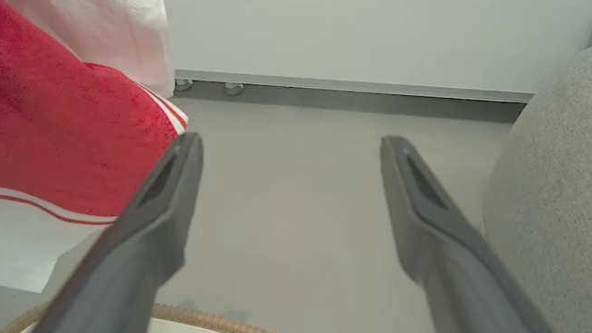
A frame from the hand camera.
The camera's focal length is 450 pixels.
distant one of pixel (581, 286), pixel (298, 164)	Pixel (298, 164)
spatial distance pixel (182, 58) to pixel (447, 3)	16.5 inches
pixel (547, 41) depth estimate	24.2 inches
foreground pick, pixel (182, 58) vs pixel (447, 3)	Pixel (447, 3)
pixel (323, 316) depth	21.4 inches
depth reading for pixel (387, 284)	22.4 inches
